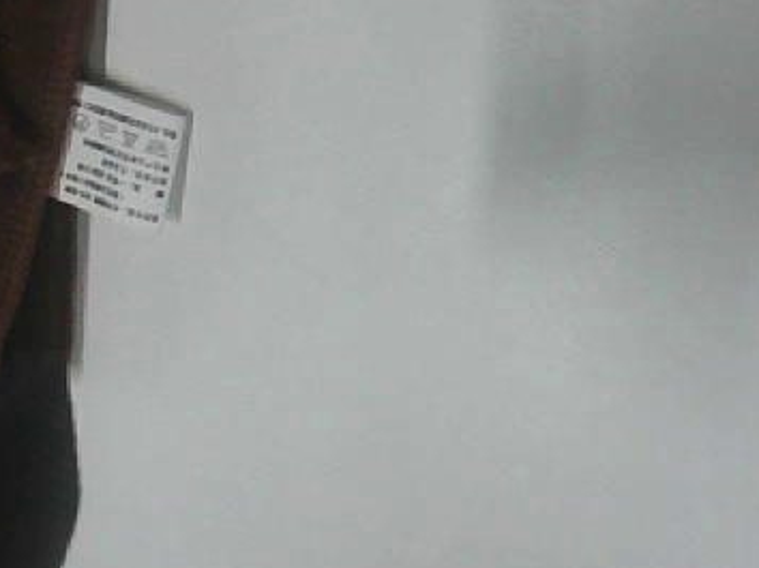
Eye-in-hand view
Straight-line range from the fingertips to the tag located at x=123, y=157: 12 cm.
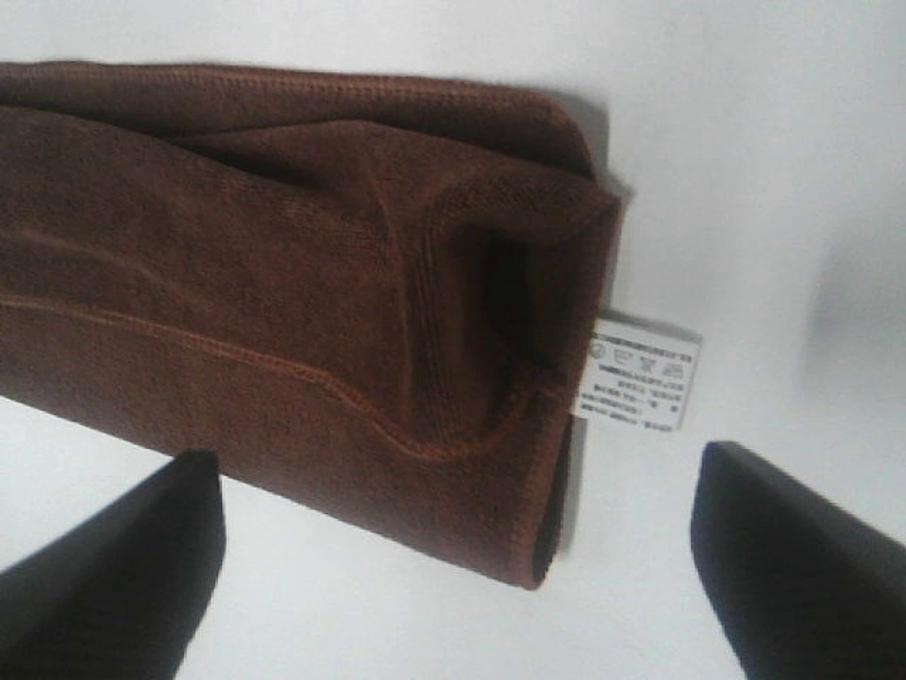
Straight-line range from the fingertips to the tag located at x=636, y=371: 7 cm.
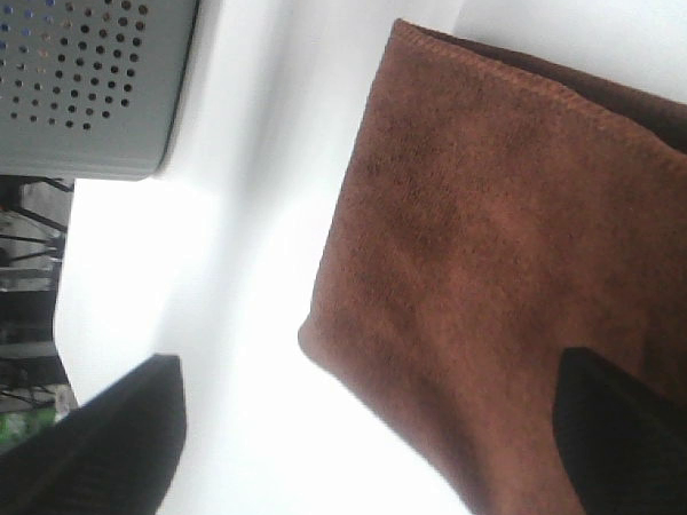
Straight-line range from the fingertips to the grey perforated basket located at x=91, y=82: 29 cm.
